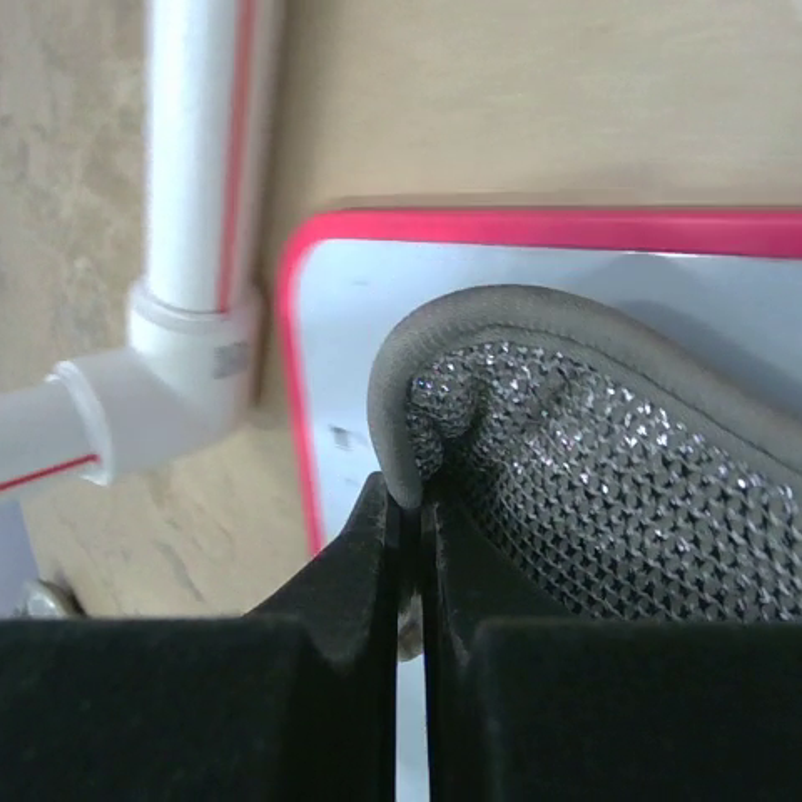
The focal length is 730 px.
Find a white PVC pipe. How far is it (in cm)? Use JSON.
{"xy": [213, 37], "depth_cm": 14.2}
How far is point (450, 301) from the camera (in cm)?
12.2
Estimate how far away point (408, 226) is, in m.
0.145
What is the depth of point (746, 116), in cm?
9.5
